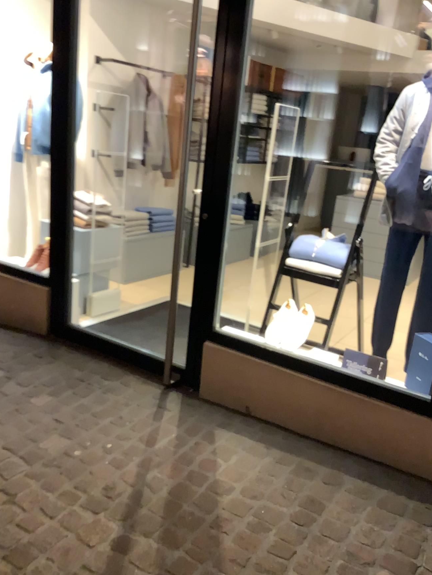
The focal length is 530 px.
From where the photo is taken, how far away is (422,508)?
6.71ft

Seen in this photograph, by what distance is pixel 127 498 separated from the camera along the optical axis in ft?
6.67

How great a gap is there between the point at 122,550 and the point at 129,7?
13.6 ft

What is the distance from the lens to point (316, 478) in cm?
219

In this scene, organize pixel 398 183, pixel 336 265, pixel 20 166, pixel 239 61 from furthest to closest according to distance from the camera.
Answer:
pixel 20 166, pixel 336 265, pixel 398 183, pixel 239 61

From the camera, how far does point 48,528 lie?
1876mm

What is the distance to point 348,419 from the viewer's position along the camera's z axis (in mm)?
2384

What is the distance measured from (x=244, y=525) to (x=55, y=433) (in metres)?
0.99

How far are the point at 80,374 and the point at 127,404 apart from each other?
417 millimetres

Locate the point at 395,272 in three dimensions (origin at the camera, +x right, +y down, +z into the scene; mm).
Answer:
(917, -75, 2702)

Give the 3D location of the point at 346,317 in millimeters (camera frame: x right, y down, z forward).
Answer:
(1116, 257, 4556)

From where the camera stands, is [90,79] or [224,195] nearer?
[224,195]

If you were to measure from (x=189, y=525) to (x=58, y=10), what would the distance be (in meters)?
2.65

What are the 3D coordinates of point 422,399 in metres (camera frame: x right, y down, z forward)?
(0.87, 0.47, 2.23)

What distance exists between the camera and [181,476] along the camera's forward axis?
218 centimetres

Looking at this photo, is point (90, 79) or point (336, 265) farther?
point (90, 79)

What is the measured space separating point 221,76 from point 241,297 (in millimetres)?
2625

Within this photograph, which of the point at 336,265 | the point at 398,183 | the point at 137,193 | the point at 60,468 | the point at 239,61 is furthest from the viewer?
the point at 137,193

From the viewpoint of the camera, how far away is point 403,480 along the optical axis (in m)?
2.21

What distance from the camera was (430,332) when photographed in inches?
99.3

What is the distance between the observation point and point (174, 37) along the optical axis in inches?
193

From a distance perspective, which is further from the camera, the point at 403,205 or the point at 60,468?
the point at 403,205

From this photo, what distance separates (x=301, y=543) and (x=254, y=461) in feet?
1.58
